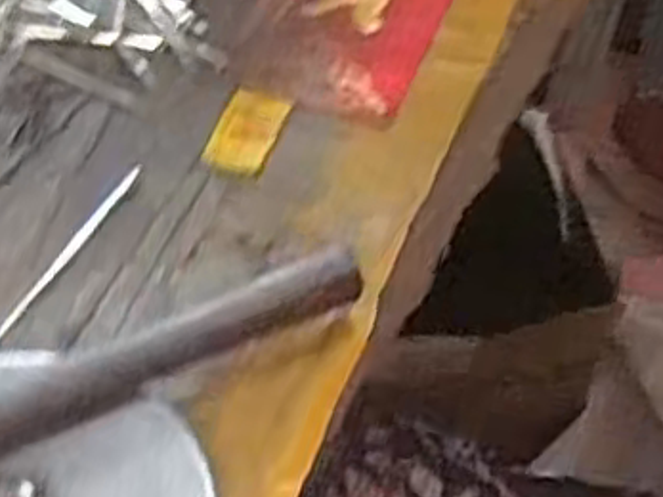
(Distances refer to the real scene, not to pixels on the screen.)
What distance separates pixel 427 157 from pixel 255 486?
0.16 m

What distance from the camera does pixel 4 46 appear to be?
0.50 metres

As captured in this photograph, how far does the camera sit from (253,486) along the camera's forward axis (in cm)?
36.6

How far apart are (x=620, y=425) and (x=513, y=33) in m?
0.48

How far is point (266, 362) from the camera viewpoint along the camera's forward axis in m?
0.39

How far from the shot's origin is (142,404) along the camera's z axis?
373 mm

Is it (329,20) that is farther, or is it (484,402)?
(484,402)

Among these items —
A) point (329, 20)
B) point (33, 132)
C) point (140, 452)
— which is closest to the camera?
point (140, 452)

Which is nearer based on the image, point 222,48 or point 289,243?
point 289,243

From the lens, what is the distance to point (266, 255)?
420 millimetres

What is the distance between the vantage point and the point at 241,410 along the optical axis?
38.1 cm

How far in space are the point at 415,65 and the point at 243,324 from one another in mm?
169

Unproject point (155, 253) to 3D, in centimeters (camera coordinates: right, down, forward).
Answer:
(-6.6, 0.2, 42.8)

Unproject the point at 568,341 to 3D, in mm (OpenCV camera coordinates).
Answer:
(172, 69, 867)

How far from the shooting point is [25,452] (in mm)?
355

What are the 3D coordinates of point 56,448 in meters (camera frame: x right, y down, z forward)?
(-0.087, 0.063, 0.358)

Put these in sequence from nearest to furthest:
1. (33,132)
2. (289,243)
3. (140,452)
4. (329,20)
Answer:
(140,452), (289,243), (33,132), (329,20)

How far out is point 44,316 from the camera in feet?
1.33

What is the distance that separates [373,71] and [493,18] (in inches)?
2.74

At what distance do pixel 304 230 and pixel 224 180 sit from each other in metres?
0.04

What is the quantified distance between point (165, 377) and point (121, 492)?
0.145 ft

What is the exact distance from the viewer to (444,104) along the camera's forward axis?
1.565ft

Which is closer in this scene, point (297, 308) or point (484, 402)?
point (297, 308)
